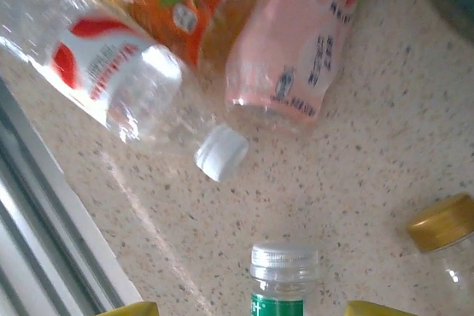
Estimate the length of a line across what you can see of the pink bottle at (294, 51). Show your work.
Real span ~ 6.0 cm
Edge pixels: (239, 37), (340, 63)
Apparent span = sqrt((340 - 239)**2 + (63 - 37)**2) = 104 px
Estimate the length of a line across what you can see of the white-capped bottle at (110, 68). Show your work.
Real span ~ 5.7 cm
Edge pixels: (81, 107), (140, 30)
Apparent span = sqrt((140 - 81)**2 + (107 - 30)**2) = 97 px
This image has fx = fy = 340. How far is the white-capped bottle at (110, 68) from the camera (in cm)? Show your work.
Depth = focal length * real span / apparent span = 340 * 5.7 / 97 = 20.0 cm
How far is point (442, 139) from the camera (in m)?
0.220
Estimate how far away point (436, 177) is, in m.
0.219
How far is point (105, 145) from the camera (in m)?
0.251
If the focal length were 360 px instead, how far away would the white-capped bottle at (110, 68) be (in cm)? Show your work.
Depth = focal length * real span / apparent span = 360 * 5.7 / 97 = 21.2 cm
